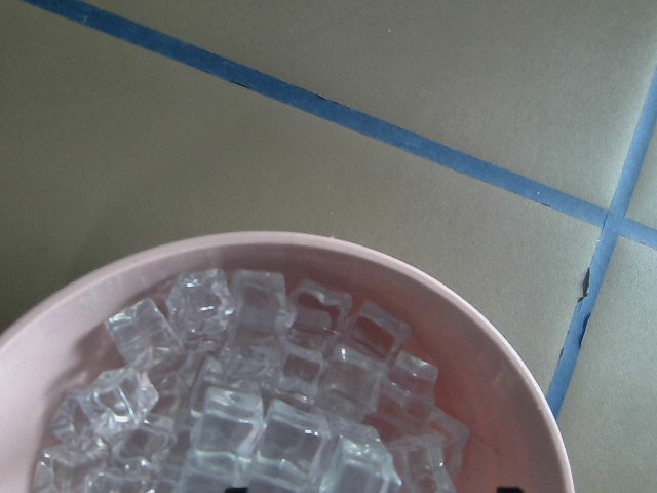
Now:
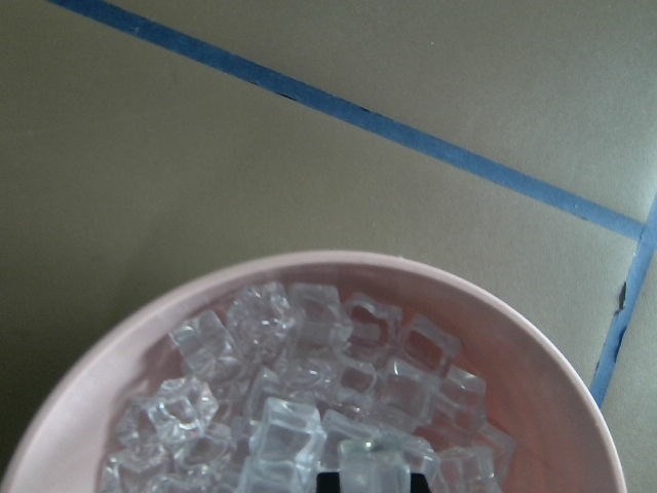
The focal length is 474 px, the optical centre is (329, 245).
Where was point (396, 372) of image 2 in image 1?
[343, 359]
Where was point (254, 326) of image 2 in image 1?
[190, 313]
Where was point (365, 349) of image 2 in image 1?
[316, 338]
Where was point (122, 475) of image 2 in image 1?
[56, 470]
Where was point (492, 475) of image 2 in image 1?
[441, 464]
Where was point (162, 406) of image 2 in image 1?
[96, 396]
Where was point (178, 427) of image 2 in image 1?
[113, 419]
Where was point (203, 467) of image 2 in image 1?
[142, 461]
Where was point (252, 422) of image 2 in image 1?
[193, 414]
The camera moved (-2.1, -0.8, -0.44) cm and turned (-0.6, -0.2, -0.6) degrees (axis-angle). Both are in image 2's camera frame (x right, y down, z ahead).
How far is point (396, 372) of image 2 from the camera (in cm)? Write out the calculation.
Same point in image 1: (343, 359)
Lens distortion: small
Without the rotation = (343, 359) rotated by (0.6, 0.2, 0.6) degrees = (343, 354)
Disparity in x = 343 - 396 = -53 px
Pixels from centre = 343 - 329 = 14 px
Depth = (focal length × move right - pixels from centre × move ahead) / disparity = (474 × (-2.1) - 14 × (-0.44)) / (-53) = (-995.4 - (-6.16)) / (-53) = -989.24 / (-53) = 18.7 cm
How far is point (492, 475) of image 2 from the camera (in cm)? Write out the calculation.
Same point in image 1: (441, 464)
Lens distortion: small
Without the rotation = (441, 464) rotated by (0.6, 0.2, 0.6) degrees = (440, 459)
Disparity in x = 440 - 492 = -52 px
Pixels from centre = 440 - 329 = 111 px
Depth = (focal length × move right - pixels from centre × move ahead) / disparity = (474 × (-2.1) - 111 × (-0.44)) / (-52) = (-995.4 - (-48.84)) / (-52) = -946.56 / (-52) = 18.2 cm
